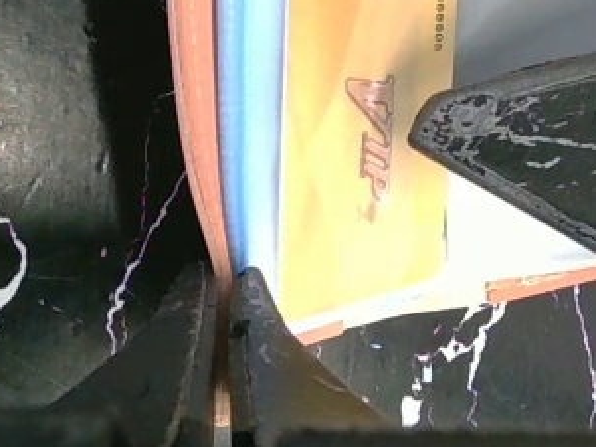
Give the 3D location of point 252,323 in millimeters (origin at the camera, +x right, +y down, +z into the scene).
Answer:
(-7, 14, 113)

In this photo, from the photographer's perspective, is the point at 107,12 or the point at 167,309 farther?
the point at 107,12

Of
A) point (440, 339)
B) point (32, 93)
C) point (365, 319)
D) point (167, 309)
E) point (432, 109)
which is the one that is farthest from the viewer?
point (440, 339)

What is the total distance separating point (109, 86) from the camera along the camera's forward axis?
0.15 metres

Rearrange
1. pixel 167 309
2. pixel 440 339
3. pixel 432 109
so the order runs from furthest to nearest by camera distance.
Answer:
pixel 440 339 > pixel 432 109 > pixel 167 309

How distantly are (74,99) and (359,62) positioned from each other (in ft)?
0.19

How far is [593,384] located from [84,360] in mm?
175

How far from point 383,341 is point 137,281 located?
0.07 meters

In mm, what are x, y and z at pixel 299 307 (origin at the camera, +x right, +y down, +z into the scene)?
(0, 18, 165)

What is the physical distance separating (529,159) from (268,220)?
0.05m

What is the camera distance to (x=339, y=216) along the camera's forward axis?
16.6 cm

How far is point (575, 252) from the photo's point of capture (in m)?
0.20

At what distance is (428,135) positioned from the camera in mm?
160

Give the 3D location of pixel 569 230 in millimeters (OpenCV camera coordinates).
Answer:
(52, 1, 152)

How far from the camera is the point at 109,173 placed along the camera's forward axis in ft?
0.50

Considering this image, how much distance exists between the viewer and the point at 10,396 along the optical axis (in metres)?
0.15

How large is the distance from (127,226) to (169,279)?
0.02m

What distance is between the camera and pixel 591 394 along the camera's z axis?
0.854 ft

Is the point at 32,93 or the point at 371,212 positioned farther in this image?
the point at 371,212

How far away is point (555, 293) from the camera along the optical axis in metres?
0.24

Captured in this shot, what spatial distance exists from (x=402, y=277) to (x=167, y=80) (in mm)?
73

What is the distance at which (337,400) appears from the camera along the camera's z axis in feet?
0.29

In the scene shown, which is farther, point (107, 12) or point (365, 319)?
point (365, 319)
